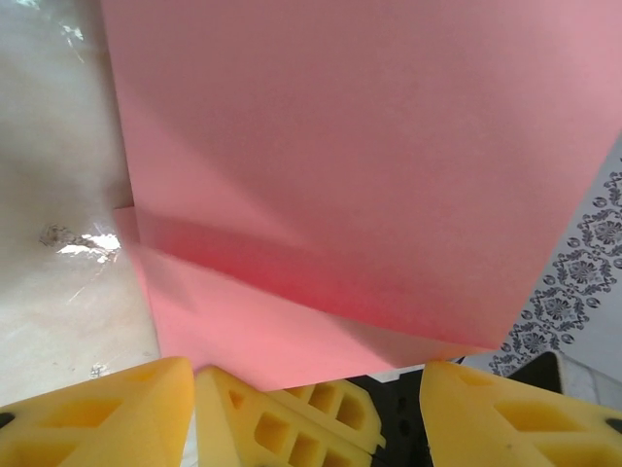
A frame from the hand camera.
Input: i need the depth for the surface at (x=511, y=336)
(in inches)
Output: 22.4 in.
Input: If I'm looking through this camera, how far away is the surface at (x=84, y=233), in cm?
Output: 10.2 cm.
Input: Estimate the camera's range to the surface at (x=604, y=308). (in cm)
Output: 49.6 cm.
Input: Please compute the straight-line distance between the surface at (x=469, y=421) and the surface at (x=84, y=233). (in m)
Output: 0.101 m.
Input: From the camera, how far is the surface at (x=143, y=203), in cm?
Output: 10.1 cm.
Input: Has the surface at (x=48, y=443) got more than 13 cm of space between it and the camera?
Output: No.
